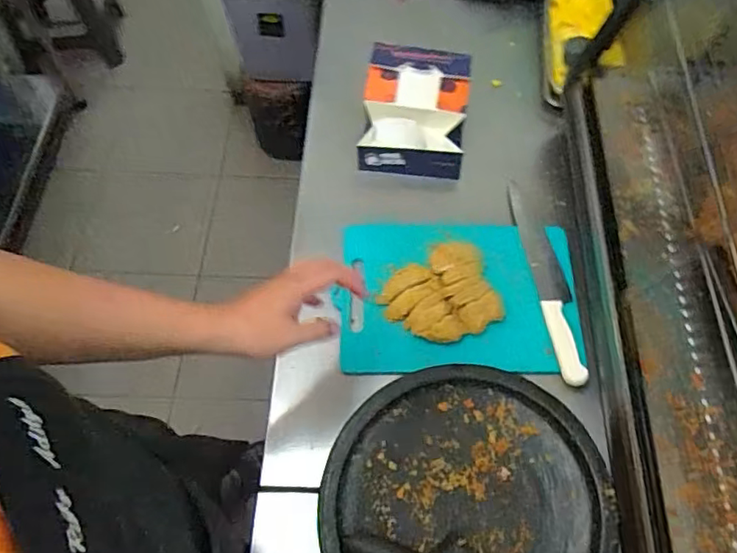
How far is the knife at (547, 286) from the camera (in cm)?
89.5
